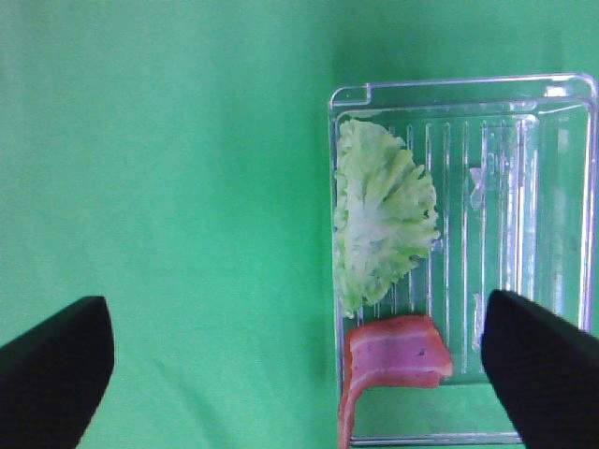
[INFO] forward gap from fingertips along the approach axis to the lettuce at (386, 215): 0.163 m
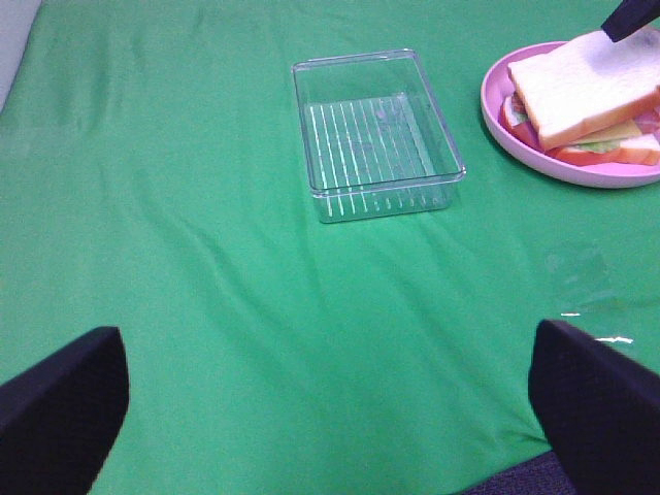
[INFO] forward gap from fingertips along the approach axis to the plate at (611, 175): 0.325 m
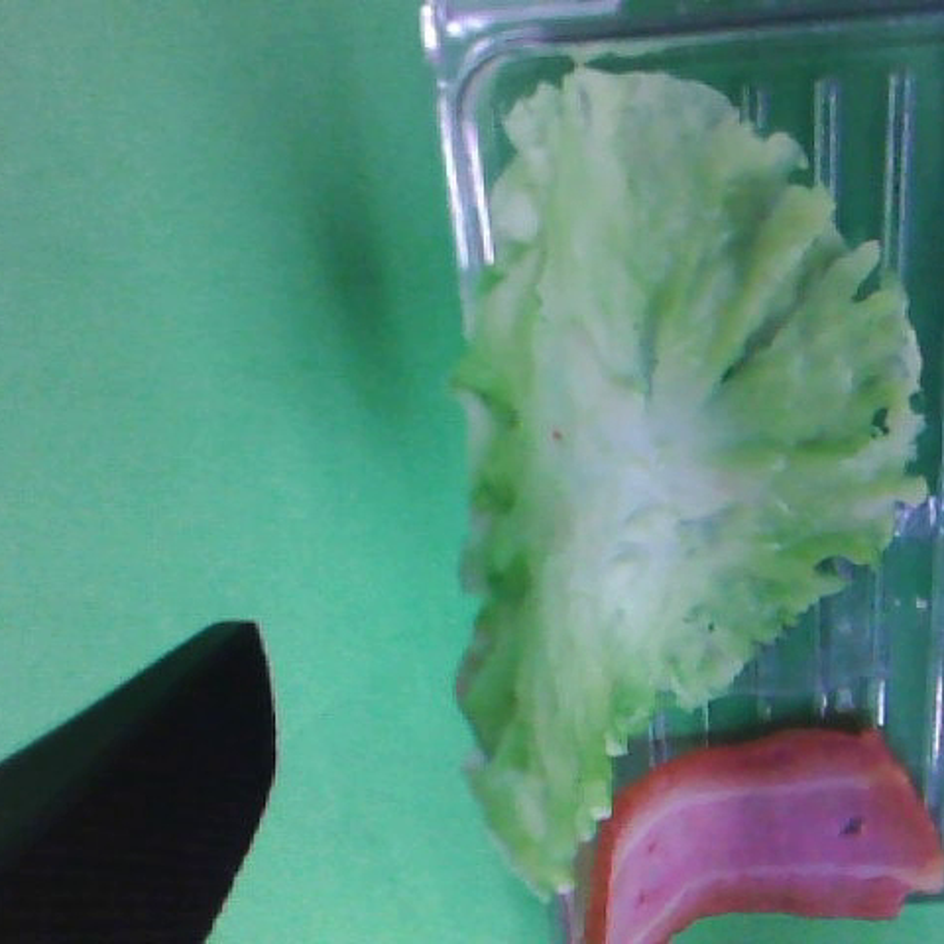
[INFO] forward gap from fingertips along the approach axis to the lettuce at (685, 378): 0.052 m
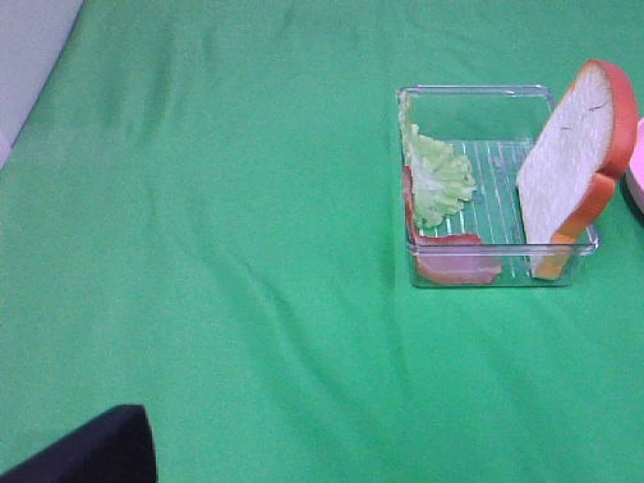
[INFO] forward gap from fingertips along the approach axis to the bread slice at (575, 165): 0.320 m
